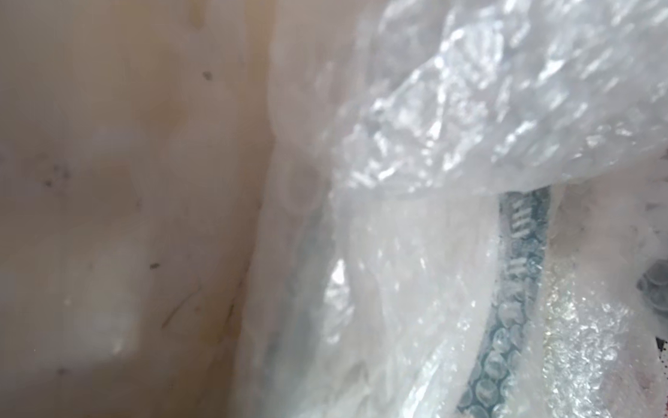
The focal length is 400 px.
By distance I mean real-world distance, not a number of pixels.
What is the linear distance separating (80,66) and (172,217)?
2.9 cm

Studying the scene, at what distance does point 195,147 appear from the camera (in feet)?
0.261

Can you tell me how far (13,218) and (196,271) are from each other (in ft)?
0.110

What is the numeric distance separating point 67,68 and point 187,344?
5.4cm

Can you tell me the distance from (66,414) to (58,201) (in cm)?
3.6

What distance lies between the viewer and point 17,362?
64 mm

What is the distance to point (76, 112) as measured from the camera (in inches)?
2.54

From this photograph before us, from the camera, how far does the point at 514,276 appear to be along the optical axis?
0.547 ft

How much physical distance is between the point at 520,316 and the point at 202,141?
0.476 ft

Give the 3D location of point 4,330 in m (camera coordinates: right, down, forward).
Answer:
(-0.052, 0.018, 0.062)

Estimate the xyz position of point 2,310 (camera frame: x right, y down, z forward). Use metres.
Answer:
(-0.052, 0.015, 0.062)

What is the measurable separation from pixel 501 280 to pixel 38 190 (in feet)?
0.503

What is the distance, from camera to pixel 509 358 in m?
0.164

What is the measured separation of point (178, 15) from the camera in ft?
0.236

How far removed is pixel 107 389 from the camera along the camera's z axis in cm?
7.5

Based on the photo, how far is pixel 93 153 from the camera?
0.067 m

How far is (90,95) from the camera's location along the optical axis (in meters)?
0.065

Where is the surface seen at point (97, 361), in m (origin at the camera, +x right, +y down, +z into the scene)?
(-0.044, 0.027, 0.073)
